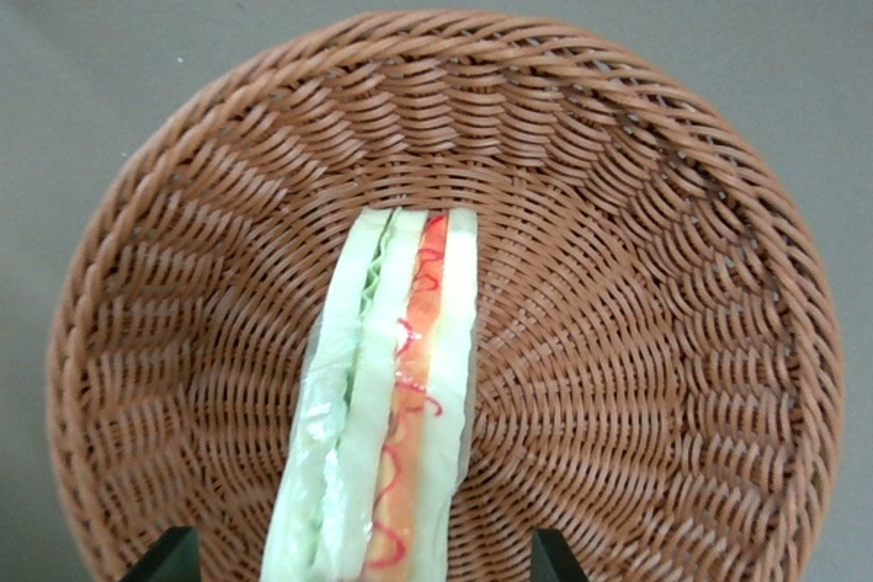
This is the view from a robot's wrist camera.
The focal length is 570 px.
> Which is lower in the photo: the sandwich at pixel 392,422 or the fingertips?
The fingertips
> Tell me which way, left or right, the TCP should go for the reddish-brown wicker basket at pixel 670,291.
Right
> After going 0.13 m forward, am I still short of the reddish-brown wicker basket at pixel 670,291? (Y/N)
N
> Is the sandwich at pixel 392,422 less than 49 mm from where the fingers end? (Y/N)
Y
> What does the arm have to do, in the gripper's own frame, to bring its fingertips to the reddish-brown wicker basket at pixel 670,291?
0.121 m right, then 0.067 m up, then 0.084 m forward
